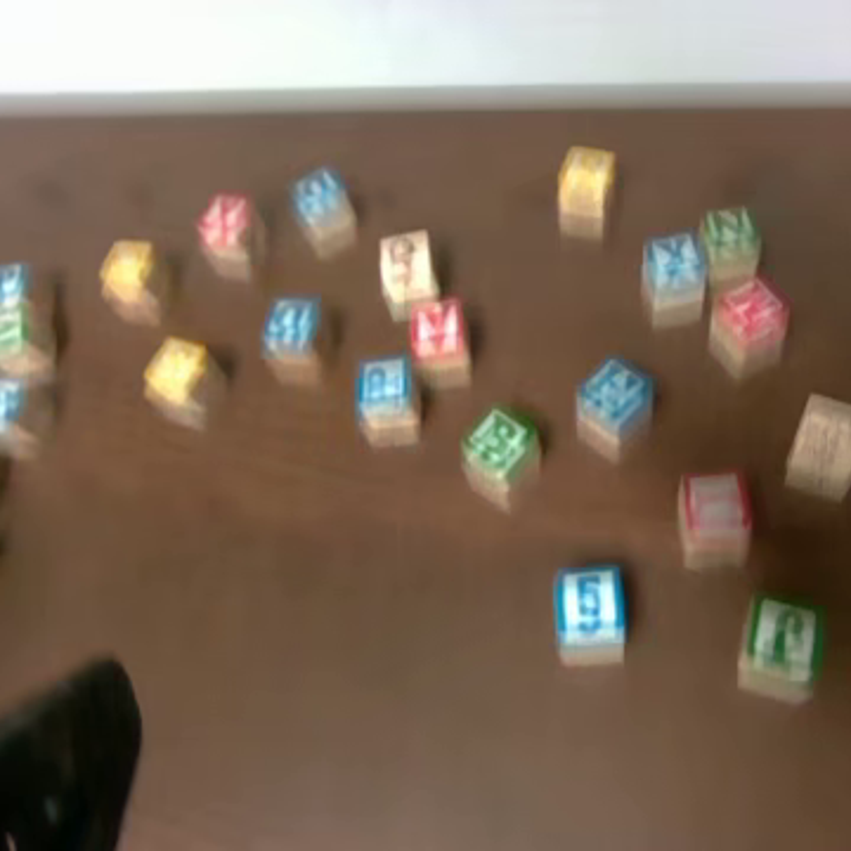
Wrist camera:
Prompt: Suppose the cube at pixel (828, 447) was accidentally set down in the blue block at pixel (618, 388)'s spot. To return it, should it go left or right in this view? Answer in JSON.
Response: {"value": "right"}

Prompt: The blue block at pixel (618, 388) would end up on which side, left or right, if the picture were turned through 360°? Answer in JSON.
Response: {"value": "right"}

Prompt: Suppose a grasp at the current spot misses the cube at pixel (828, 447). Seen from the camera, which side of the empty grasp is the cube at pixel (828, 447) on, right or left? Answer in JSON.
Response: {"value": "right"}

